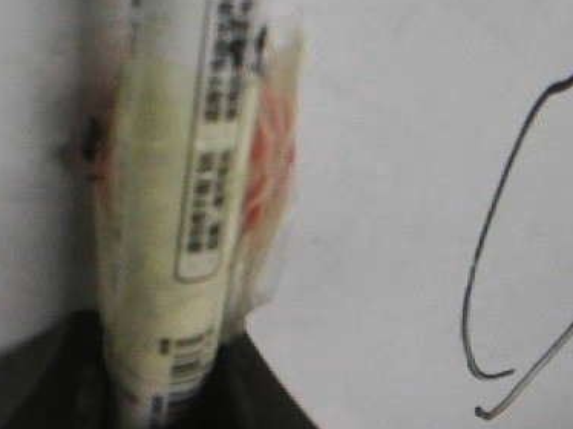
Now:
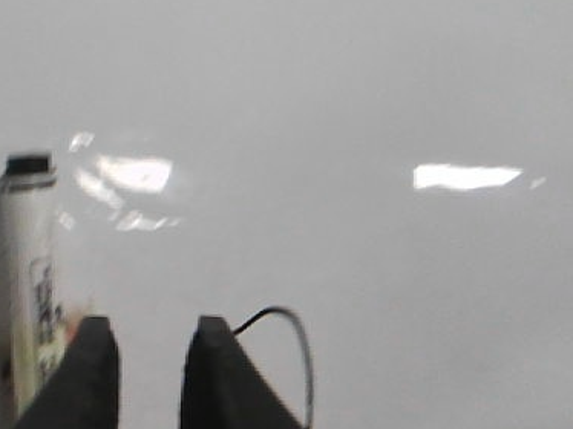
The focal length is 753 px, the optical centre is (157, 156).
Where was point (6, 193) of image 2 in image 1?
out of view
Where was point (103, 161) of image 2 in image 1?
out of view
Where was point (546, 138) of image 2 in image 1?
out of view
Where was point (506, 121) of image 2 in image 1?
out of view
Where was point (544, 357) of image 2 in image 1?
out of view
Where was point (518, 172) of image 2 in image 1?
out of view
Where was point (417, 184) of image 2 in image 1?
out of view
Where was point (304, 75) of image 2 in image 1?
out of view
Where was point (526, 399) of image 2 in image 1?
out of view
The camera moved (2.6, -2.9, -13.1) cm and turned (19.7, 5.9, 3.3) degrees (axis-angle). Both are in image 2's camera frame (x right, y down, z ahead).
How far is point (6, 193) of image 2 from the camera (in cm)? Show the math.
Match in image 1: out of view, so can't triangulate
Depth by eye ≈ 21.3 cm
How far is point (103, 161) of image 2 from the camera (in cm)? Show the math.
Match in image 1: out of view, so can't triangulate
Depth by eye ≈ 22.9 cm
